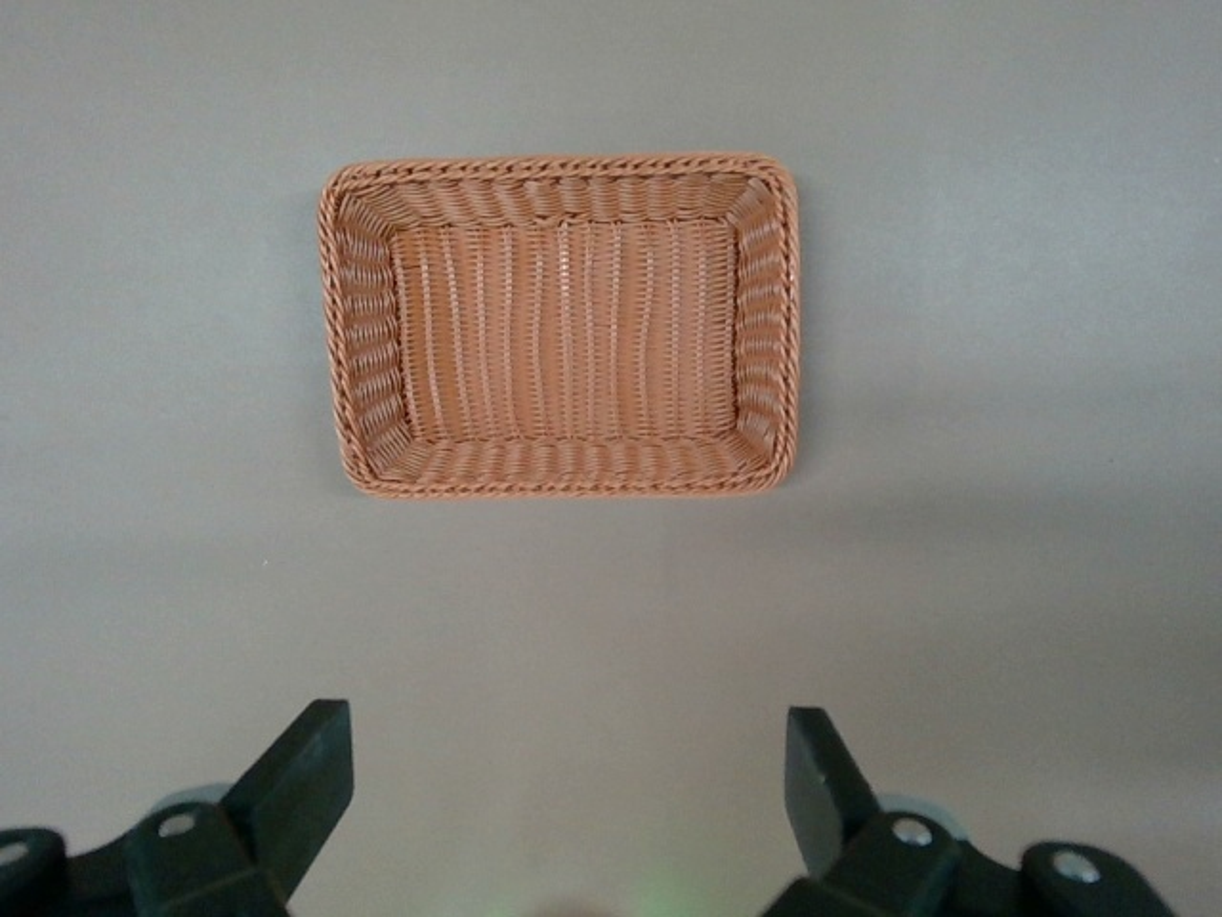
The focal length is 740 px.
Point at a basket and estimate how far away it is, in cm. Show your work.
Location: (569, 325)
Edges: (328, 326), (797, 323)
Apparent size = sqrt((797 - 328)**2 + (326 - 323)**2) = 469 px
Real size ~ 34.3 cm
Distance = focal length * real size / apparent size = 740 * 34.3 / 469 = 54.1 cm
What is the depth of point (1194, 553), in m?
0.619
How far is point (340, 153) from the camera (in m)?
0.576
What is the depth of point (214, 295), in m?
0.597
